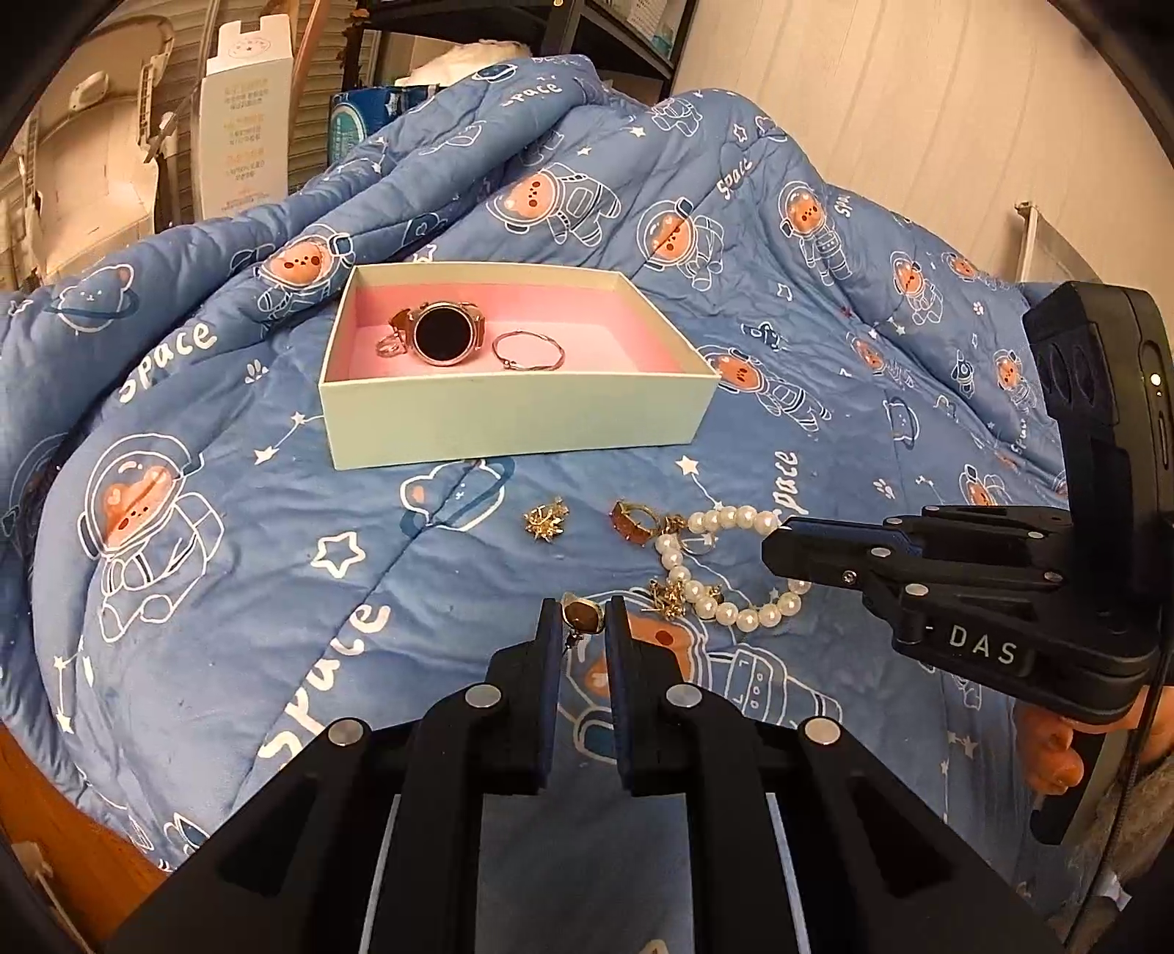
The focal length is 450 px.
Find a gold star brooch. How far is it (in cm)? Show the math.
Location: (547, 522)
Edges: (527, 531), (569, 512)
Apparent span = √((569 − 527)² + (531 − 512)²) = 46 px
Physical span ≈ 2.1 cm
Distance from the camera = focal length × physical span / apparent span = 450 × 2.1 / 46 = 20.5 cm
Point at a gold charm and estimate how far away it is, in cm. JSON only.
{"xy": [668, 596], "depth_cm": 18.4}
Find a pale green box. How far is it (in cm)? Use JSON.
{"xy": [514, 419], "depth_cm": 20.7}
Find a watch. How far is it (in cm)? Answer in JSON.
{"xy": [445, 335], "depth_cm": 25.3}
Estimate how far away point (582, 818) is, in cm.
11.4
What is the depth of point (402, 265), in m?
0.26
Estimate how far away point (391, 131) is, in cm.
31.6
